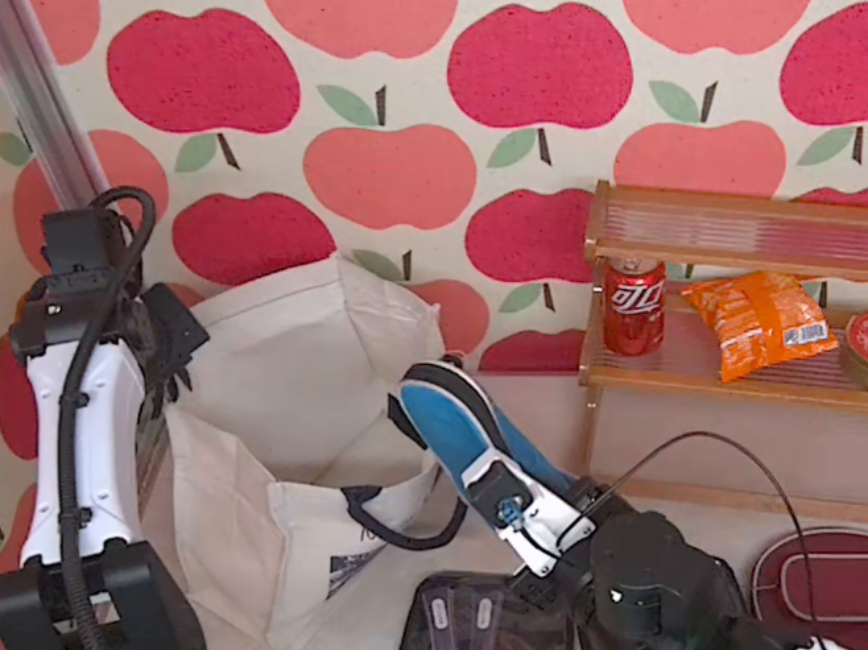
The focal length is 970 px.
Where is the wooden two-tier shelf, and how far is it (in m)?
(784, 305), 1.014 m
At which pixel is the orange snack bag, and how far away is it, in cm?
(756, 322), 100.7 cm
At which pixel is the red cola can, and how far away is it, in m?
(633, 286), 0.963 m
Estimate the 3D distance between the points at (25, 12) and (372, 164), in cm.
34.2
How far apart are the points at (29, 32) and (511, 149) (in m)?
0.471
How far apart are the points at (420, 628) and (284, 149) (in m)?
0.527
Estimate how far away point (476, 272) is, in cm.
115.8
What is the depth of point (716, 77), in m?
0.987
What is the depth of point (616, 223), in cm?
106.9
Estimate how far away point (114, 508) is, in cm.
59.0
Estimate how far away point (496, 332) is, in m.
1.224
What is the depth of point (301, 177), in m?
1.061
